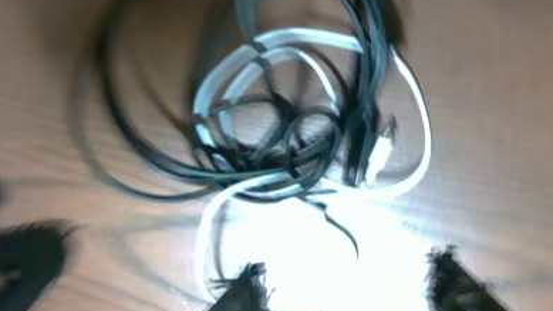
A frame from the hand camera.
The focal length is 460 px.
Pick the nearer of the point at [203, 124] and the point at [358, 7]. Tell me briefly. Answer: Pretty sure it's the point at [358, 7].
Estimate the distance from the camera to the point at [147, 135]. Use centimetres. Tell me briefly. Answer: Looks like 30.9 centimetres.
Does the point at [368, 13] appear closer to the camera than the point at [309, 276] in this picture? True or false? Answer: true
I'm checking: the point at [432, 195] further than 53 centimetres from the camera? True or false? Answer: false
